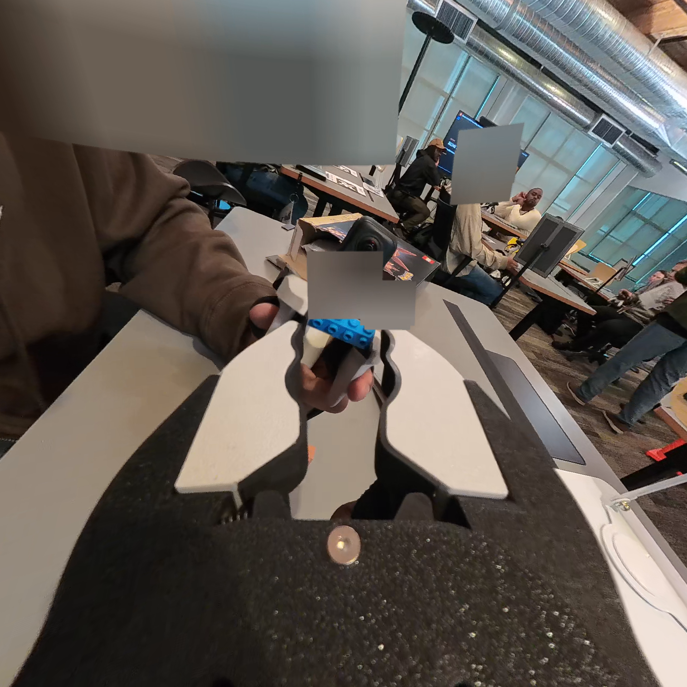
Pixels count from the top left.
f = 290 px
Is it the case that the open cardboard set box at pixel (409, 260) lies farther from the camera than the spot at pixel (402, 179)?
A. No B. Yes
A.
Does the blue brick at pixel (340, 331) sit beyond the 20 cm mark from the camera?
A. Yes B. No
B.
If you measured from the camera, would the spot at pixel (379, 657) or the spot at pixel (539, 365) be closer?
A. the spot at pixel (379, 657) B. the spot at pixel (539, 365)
A.
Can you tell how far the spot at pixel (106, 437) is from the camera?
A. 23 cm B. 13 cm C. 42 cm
A.
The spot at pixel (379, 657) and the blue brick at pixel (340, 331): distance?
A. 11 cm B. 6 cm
A.
